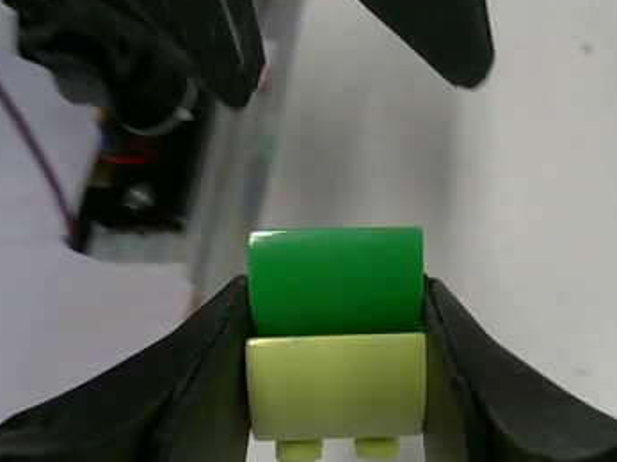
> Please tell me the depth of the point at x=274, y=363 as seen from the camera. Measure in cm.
roughly 12 centimeters
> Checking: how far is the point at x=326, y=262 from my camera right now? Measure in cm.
roughly 12 centimeters
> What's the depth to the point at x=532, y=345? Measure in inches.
roughly 14 inches
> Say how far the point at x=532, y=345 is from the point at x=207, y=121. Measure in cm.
roughly 28 centimeters
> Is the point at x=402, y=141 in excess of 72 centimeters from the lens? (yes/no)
no
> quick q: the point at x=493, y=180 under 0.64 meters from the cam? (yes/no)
yes
